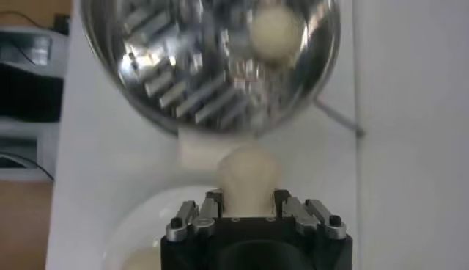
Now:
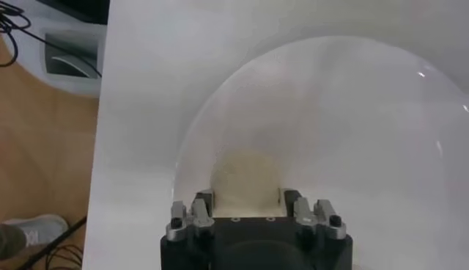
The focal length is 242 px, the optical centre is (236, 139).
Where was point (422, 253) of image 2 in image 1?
out of view
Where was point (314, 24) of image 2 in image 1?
[180, 169]
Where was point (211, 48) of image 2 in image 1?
[121, 188]
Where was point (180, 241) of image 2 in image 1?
on the gripper
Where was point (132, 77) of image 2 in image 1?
[72, 211]
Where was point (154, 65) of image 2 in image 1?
[86, 202]
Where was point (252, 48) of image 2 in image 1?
[146, 186]
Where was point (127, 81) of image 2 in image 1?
[69, 214]
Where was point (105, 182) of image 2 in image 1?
out of view
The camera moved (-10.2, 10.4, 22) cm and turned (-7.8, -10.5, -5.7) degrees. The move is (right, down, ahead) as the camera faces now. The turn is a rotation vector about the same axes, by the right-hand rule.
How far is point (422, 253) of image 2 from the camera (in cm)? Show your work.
Same point in image 1: out of view, so can't triangulate
Estimated depth ~ 24.8 cm
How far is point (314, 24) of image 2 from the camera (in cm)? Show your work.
Same point in image 1: (180, 169)
Lens distortion: small
Corrected for the turn = (180, 169) rotated by (7.8, 10.5, 5.7) degrees = (225, 132)
Disparity in y = 132 - 24 = 108 px
Pixels from centre = 132 - 139 = -7 px
Depth = (focal length * move down - pixels from centre * move ahead) / disparity = (242 * 10.4 - (-7) * 22) / 108 = (2516.8 - (-154)) / 108 = 2670.8 / 108 = 24.7 cm
